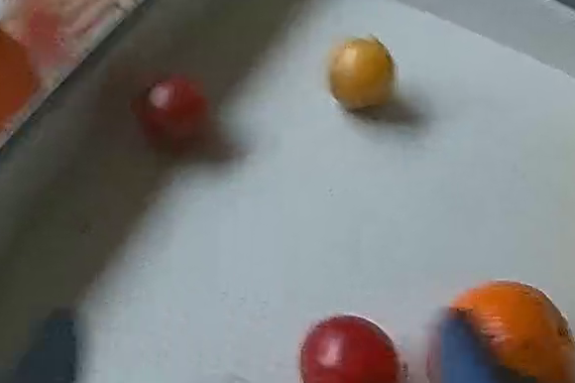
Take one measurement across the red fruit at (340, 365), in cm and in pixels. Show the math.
Physical size ≈ 2.3 cm
Endpoints: (299, 365), (402, 365)
Apparent size = 402 - 299 = 103 px
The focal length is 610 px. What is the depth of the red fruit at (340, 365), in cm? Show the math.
Depth = focal length · physical size / apparent size = 610 · 2.3 / 103 = 13.6 cm
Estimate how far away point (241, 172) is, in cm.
18.5
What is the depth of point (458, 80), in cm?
22.1
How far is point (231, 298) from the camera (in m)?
0.160
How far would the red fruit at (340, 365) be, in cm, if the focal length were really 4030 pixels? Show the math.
Depth = focal length · physical size / apparent size = 4030 · 2.3 / 103 = 90.0 cm
